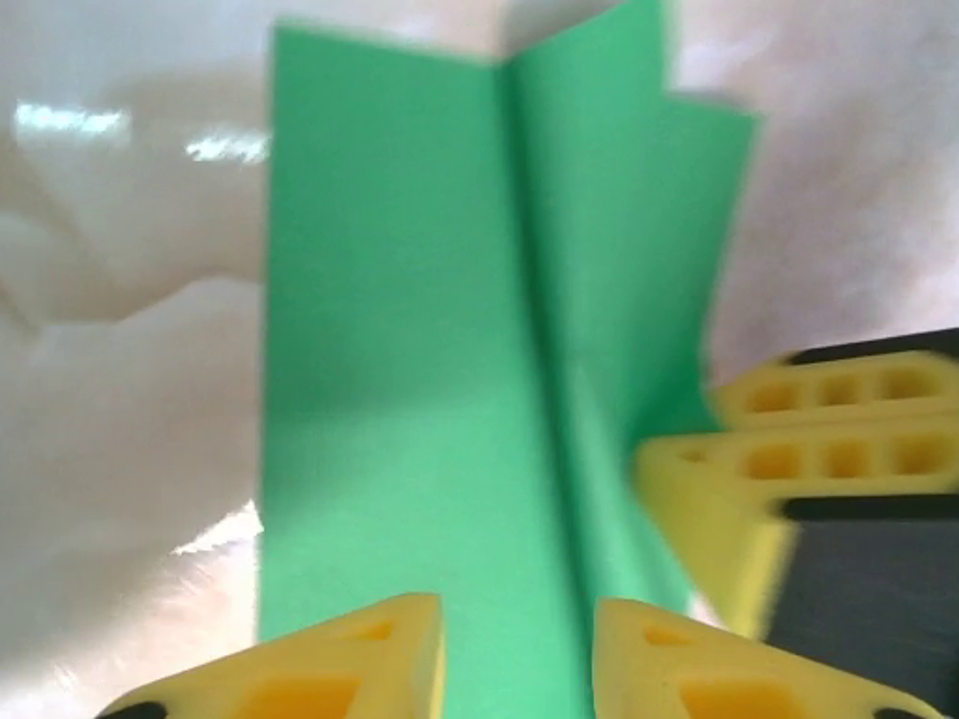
Determine the left-right offset of the green sheet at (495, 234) from the fingertips. I need it in metres.
0.004m to the left
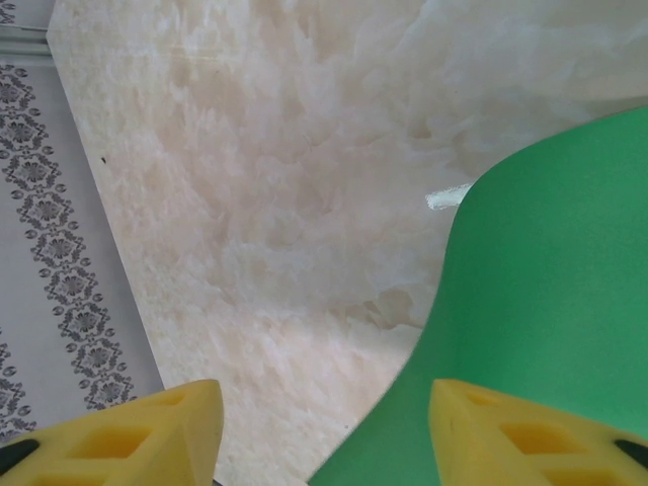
Determine the left-right offset of the green sheet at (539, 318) from the fingertips.
[A] 0.094m to the right
[B] 0.094m to the left
[A]
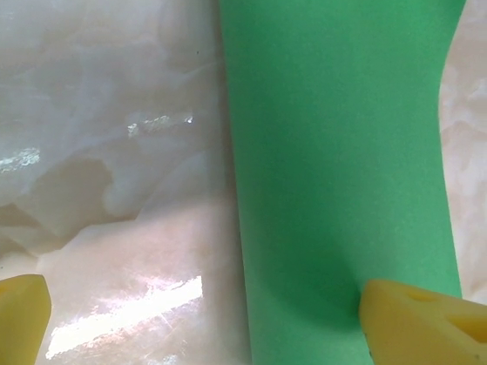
Determine the left-right offset of the green sheet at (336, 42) from the fingertips.
[A] 0.040m to the left
[B] 0.040m to the right
[B]
